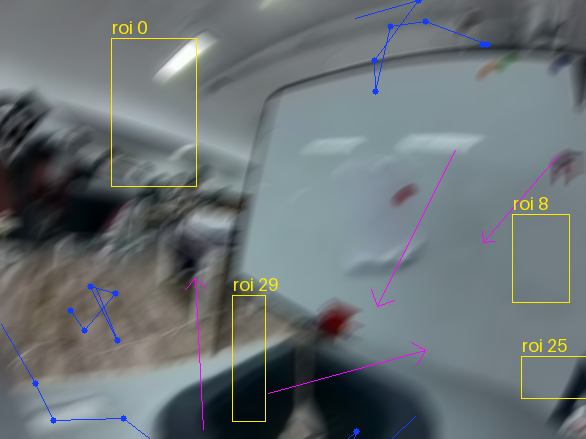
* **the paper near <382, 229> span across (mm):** 214
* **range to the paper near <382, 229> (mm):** 587
